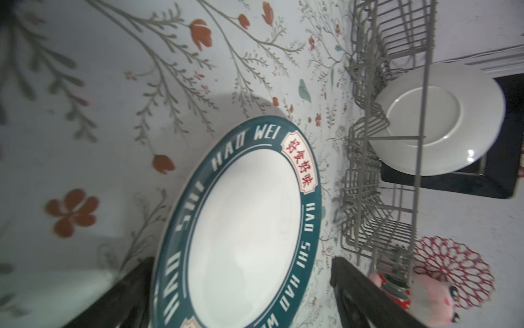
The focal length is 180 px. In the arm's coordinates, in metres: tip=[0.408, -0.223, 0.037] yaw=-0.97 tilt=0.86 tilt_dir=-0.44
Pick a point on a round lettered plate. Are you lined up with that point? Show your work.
Round lettered plate: at (243, 227)
Spot straight below the gripper: (217, 246)
Gap right in the image ≈ 0.023 m
Gap up in the image ≈ 0.005 m
Image right, in the arm's axes = (cos(yaw), sin(yaw)) = (cos(-0.97), sin(-0.97)) = (0.565, -0.825)
Image up, in the arm's axes = (-sin(yaw), cos(yaw)) = (0.825, 0.565)
Move = gap right × image right + gap up × image up = 0.023 × (0.565, -0.825) + 0.005 × (0.825, 0.565) = (0.017, -0.016) m
Target = tip + move = (0.408, -0.223) + (0.017, -0.016) = (0.425, -0.239) m
Distance to move = √(0.017² + (-0.016)²) = 0.023 m
Lined up (within 0.02 m)? 0.023 ≥ 0.02, so no
